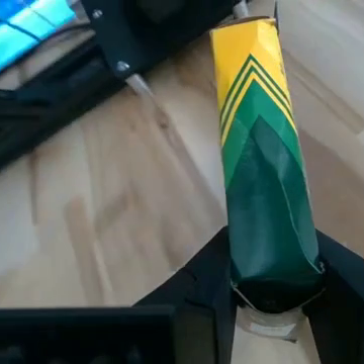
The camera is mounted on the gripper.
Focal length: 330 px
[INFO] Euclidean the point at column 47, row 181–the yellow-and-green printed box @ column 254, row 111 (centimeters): 23.3
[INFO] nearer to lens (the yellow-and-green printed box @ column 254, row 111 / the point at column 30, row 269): yellow-and-green printed box @ column 254, row 111
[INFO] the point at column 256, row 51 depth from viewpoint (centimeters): 9.9
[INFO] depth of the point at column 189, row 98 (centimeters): 25.4
